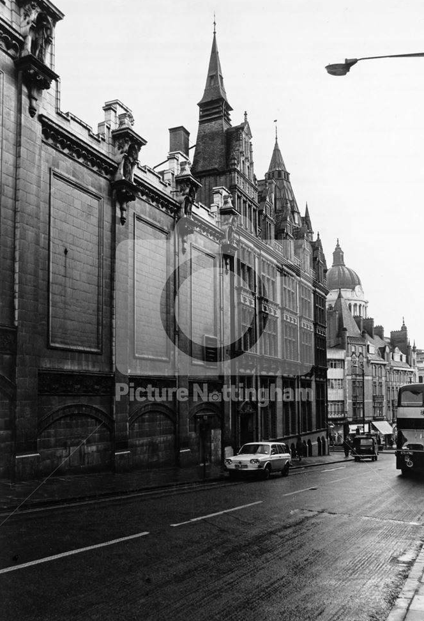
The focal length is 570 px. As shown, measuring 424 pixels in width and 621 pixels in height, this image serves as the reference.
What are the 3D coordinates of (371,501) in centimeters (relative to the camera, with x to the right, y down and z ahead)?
(491, 589, 1758)

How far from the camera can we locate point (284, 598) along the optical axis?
790cm

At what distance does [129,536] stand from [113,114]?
20.2 m

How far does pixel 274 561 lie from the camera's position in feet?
32.3

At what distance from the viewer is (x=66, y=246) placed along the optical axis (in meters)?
22.3

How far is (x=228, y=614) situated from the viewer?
282 inches

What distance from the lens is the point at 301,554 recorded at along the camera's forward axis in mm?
10411

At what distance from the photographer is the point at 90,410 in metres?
23.1

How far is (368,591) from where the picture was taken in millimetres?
8385

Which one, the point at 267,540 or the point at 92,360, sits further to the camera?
the point at 92,360

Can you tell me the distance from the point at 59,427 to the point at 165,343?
898 cm

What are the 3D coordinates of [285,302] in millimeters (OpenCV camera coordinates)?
(6319, -692, 49351)

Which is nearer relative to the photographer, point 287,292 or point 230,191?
point 230,191

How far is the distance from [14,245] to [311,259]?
4335 cm

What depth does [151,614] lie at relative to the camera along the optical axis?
7011 millimetres

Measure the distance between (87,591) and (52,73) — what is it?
18.3 meters

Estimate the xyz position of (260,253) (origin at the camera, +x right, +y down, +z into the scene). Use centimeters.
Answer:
(368, -432, 4362)

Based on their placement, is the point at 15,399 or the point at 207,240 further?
the point at 207,240

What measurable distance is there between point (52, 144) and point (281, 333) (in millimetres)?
29859

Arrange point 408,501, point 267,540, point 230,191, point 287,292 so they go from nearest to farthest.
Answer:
1. point 267,540
2. point 408,501
3. point 230,191
4. point 287,292

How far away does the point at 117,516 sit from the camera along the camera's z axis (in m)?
13.6

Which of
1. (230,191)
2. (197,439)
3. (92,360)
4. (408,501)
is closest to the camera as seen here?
(408,501)

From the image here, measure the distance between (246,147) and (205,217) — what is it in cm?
1128
